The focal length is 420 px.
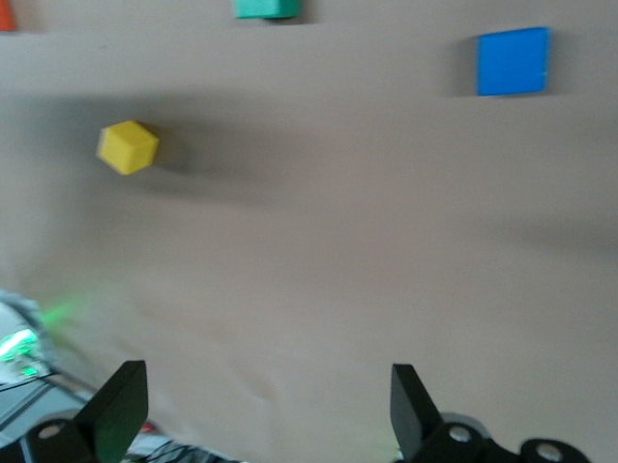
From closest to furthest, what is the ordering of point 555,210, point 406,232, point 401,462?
1. point 401,462
2. point 555,210
3. point 406,232

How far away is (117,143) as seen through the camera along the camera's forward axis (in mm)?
546

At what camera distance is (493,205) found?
445 millimetres

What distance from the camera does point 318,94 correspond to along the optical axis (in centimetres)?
46.7

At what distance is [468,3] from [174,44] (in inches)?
13.47

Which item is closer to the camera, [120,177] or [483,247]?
[483,247]

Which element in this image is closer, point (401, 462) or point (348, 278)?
point (401, 462)

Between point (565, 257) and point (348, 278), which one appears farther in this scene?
point (348, 278)

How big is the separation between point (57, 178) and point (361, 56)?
0.57 metres

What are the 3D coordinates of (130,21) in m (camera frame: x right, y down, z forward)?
(-0.229, -0.269, 0.518)

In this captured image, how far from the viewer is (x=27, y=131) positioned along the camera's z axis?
26.93 inches

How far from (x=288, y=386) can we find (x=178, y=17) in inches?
22.68

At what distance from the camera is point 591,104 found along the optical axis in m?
0.37

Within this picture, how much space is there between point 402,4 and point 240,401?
27.36 inches

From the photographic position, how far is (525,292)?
474mm

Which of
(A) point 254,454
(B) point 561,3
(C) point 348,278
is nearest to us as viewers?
(B) point 561,3

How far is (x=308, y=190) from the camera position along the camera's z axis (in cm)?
52.6

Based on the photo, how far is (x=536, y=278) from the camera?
46.1 centimetres

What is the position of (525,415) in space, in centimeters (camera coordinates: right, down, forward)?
(28.1, 23.9, 54.6)

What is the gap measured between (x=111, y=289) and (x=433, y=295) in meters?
0.60

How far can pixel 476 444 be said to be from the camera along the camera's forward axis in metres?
0.10

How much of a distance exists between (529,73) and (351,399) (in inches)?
20.49

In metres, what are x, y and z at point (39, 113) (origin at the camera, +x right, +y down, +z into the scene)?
(-0.438, -0.192, 0.655)
